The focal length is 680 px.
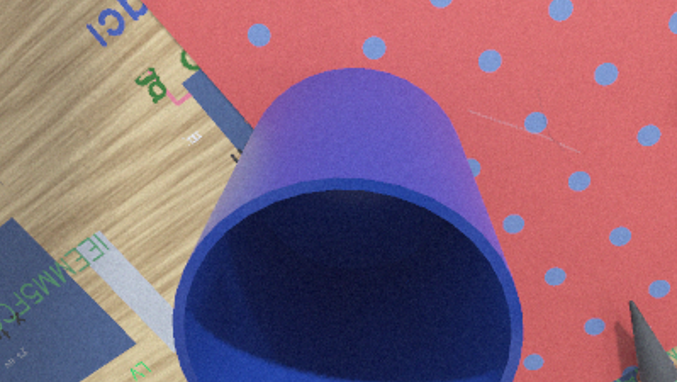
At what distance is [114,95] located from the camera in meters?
0.270

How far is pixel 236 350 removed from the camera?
0.691ft

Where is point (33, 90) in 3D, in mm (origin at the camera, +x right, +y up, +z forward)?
(-123, 40, 270)

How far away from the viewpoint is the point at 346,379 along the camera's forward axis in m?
0.226

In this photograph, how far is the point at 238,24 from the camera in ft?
0.838

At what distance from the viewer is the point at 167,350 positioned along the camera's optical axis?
31.8 centimetres

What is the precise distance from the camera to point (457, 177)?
0.619 ft

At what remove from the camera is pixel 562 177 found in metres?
0.275

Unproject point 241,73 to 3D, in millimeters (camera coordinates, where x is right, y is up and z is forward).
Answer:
(-38, 46, 263)

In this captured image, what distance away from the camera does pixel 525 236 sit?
0.286 meters
